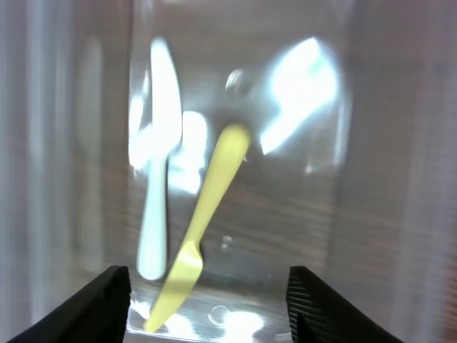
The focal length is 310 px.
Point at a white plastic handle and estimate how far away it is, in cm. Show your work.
Position in the image: (153, 230)
Edges: (151, 158), (151, 279)
Size in pixels = 279 - 158 = 121 px
Real size ≈ 9.4 cm
Depth = focal length · real size / size in pixels = 310 · 9.4 / 121 = 24.1 cm
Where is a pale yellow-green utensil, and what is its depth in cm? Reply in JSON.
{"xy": [234, 139], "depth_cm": 21.9}
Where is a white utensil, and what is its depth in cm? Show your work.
Position in the image: (166, 93)
Edges: (153, 280), (168, 51)
Size in pixels = √((168 - 153)² + (280 - 51)²) = 229 px
Real size ≈ 17.0 cm
Depth = focal length · real size / size in pixels = 310 · 17.0 / 229 = 23.0 cm
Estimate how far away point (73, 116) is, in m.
0.229
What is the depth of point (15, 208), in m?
0.244
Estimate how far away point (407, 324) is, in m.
0.231
